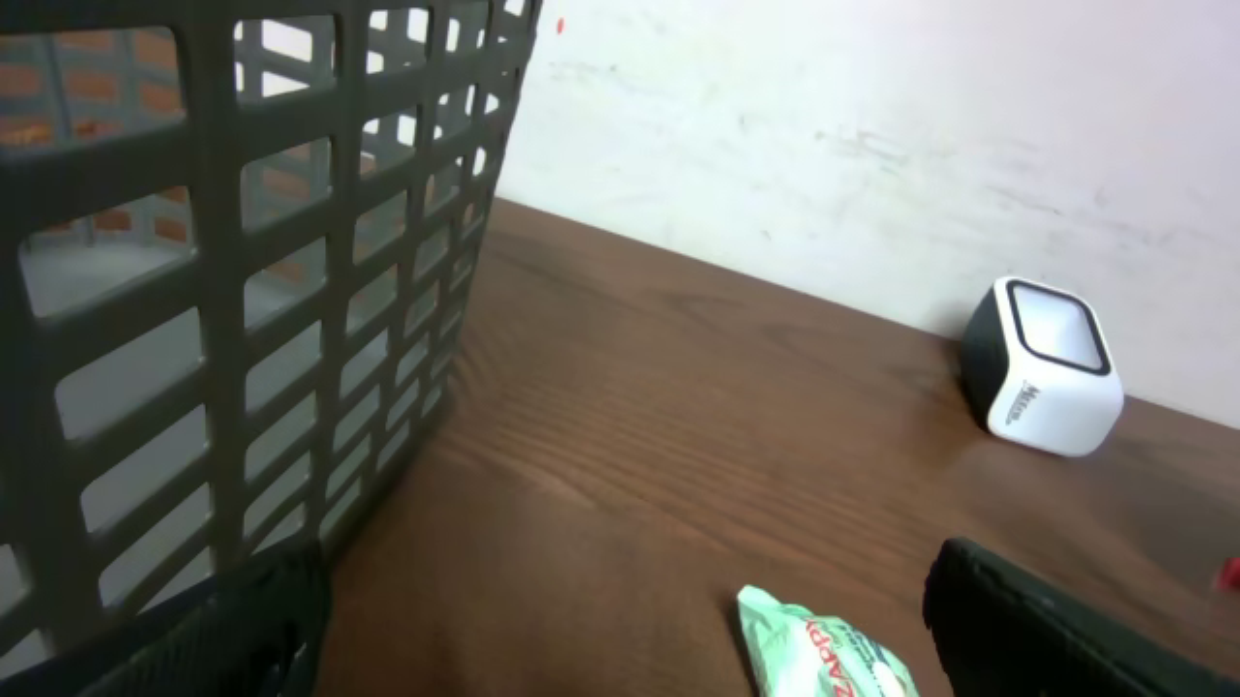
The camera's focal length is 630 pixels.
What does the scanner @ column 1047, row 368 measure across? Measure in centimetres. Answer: 12.5 centimeters
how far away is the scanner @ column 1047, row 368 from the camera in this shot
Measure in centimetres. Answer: 44.5 centimeters
